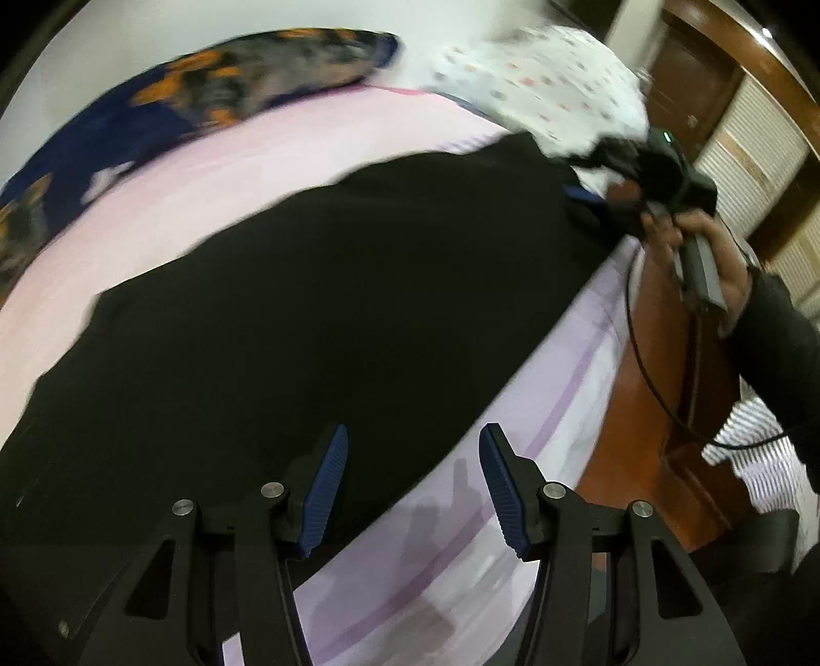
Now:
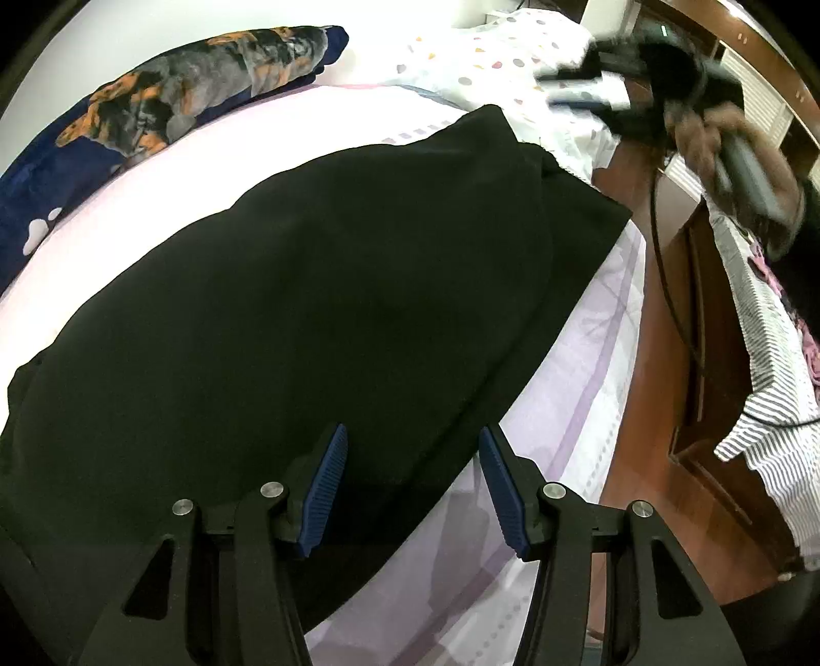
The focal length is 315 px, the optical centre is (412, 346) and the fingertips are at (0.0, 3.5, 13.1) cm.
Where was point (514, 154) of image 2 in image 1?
[539, 175]
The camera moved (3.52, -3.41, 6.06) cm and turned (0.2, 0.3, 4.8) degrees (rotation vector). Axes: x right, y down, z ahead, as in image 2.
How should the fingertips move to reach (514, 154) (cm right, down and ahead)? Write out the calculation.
Same point in image 1: (539, 175)
Lens distortion: too large to triangulate
Depth ≈ 21.6 cm
Right of the camera ≈ 8.4 cm
Down from the camera ≈ -15.9 cm
Offset = (right, down, depth) - fingertips = (8.4, -15.9, 21.6) - (0.0, 3.5, 13.1) = (8.4, -19.4, 8.5) cm
Between the fingers? no
